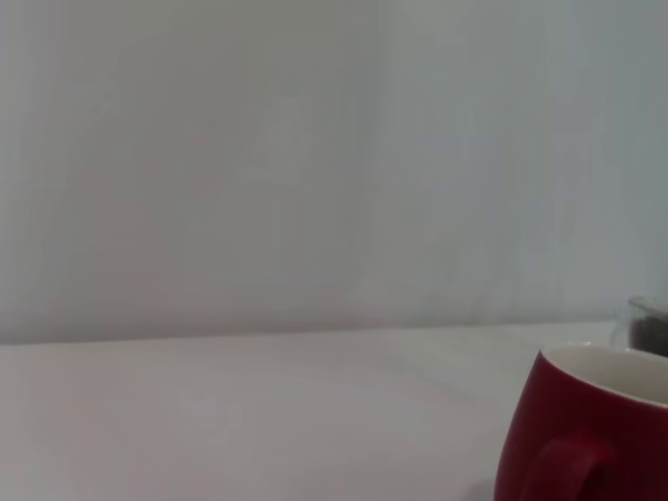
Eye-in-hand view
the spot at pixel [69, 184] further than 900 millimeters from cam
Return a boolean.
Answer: false
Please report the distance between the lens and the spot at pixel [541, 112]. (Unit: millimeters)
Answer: 605 millimeters
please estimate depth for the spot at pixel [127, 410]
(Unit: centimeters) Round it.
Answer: 40 centimeters
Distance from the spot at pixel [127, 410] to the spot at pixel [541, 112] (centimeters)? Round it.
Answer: 45 centimeters
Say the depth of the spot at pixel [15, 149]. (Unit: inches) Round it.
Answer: 16 inches
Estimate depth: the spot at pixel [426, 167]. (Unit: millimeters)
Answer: 573 millimeters
